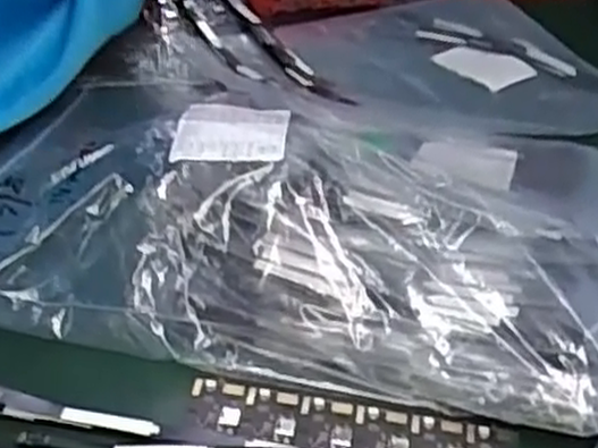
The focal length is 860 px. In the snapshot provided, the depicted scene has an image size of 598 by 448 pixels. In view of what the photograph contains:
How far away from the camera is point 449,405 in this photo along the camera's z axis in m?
0.34

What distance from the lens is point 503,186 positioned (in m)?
0.40

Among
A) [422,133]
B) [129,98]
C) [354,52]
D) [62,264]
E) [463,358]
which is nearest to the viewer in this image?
[463,358]

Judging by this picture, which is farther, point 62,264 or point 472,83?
point 472,83

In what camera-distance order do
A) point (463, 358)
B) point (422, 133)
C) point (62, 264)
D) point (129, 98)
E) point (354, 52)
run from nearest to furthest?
point (463, 358) → point (62, 264) → point (422, 133) → point (129, 98) → point (354, 52)

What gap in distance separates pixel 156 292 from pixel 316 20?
0.34m

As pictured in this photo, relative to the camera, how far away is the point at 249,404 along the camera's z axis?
351mm

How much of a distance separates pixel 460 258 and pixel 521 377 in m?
0.06

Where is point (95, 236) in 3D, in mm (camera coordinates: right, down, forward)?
(-87, 6, 375)

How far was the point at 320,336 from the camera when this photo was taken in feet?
1.16

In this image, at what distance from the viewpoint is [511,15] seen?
68.7 centimetres

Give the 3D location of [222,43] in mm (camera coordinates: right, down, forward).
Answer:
(-53, -126, 606)

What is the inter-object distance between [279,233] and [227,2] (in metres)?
0.34

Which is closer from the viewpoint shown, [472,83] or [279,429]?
[279,429]

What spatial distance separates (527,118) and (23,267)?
0.33 m

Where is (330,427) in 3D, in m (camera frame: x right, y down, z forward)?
(0.013, 0.081, 0.340)

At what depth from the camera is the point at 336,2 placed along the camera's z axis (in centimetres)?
66.1

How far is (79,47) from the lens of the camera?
0.49m

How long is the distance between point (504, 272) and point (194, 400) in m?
0.14

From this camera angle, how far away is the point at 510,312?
352 millimetres

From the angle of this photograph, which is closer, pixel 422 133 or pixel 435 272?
pixel 435 272

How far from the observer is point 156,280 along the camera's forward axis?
0.36 metres

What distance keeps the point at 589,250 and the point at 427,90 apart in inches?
9.33
